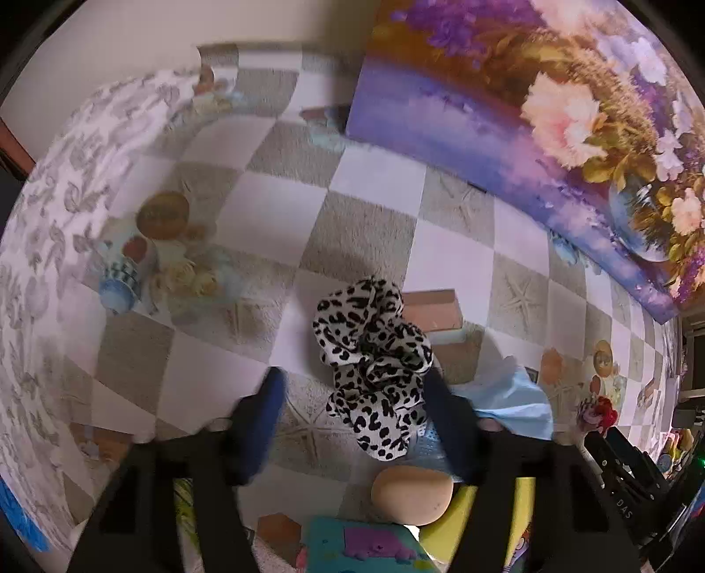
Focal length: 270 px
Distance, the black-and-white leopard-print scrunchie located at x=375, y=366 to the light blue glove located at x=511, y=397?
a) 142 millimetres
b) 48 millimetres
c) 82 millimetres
c) 82 millimetres
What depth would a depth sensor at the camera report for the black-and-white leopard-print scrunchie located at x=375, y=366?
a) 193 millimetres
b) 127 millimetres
b) 127 millimetres
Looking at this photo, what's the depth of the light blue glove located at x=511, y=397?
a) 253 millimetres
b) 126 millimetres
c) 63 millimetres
b) 126 millimetres
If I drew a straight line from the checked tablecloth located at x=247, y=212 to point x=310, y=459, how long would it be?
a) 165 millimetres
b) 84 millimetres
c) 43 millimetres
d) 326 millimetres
a) 165 millimetres
